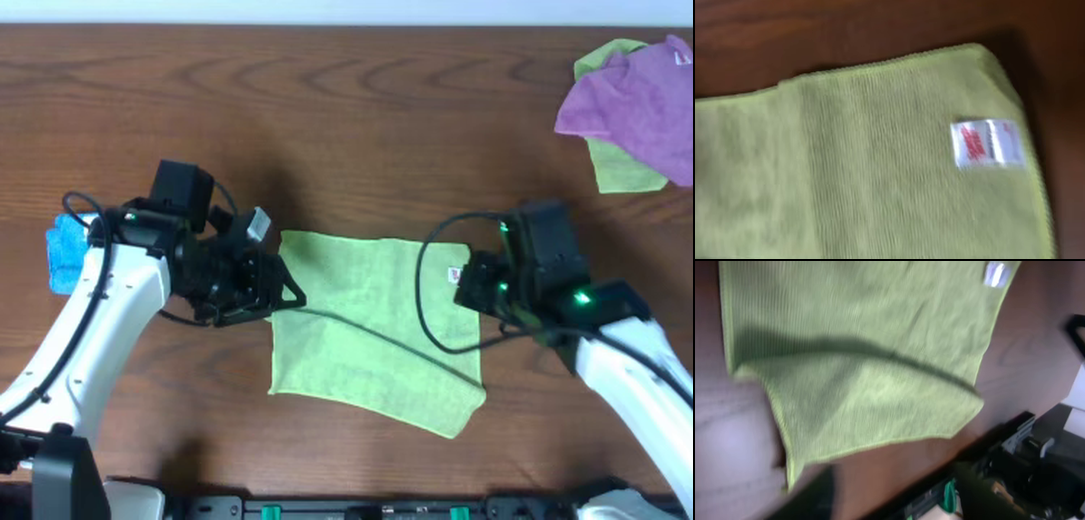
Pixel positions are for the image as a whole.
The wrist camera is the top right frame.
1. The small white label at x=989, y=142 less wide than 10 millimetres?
No
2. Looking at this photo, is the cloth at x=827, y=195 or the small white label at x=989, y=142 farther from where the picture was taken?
The cloth
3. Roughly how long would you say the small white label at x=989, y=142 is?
Roughly 0.034 metres
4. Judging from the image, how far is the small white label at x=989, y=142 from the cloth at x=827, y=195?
Roughly 0.102 metres
